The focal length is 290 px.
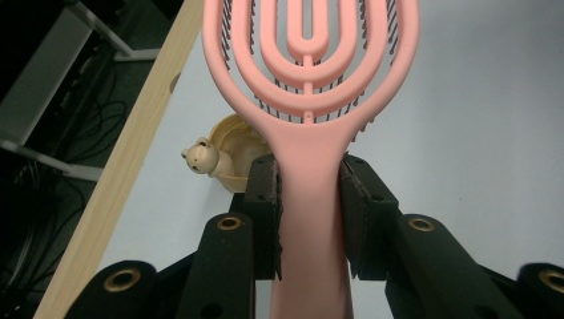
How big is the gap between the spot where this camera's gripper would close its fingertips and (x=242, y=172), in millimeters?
181

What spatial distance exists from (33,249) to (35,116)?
2.102ft

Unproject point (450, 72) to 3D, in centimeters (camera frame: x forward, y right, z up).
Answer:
(29.6, 17.4, 9.0)

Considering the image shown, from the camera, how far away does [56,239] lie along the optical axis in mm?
1361

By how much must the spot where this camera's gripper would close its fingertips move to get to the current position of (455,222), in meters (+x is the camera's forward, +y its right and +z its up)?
(0.127, 0.136, -0.046)

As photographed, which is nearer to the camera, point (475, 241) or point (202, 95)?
point (475, 241)

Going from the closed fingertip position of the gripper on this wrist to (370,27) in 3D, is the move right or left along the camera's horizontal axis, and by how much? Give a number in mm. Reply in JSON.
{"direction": "right", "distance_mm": 18}

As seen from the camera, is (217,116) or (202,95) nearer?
(217,116)

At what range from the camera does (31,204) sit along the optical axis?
1.260 m

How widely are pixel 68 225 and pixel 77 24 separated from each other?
40.94 inches

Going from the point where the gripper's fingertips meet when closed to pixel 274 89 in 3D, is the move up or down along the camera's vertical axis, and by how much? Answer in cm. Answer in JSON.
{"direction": "up", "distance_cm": 2.8}

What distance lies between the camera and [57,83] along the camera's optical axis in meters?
1.451

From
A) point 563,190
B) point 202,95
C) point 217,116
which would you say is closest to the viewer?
point 563,190

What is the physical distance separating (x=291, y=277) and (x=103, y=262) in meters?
0.362

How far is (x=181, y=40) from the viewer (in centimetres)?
50.8

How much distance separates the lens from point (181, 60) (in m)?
0.486

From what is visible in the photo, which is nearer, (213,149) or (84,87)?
(213,149)

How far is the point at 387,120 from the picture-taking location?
0.298 meters

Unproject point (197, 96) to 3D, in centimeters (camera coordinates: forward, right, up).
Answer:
(40.7, -11.9, 8.9)

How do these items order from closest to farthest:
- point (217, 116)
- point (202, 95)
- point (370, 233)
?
point (370, 233) → point (217, 116) → point (202, 95)

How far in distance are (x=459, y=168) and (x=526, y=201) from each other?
0.053 metres

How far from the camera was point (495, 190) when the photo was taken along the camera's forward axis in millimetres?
240

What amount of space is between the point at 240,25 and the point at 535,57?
0.321 meters

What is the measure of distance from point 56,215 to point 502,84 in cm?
179.2

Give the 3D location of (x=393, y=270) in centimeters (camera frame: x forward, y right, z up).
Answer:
(6.3, 2.4, -2.4)

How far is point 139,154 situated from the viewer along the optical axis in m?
0.431

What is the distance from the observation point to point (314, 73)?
0.087 m
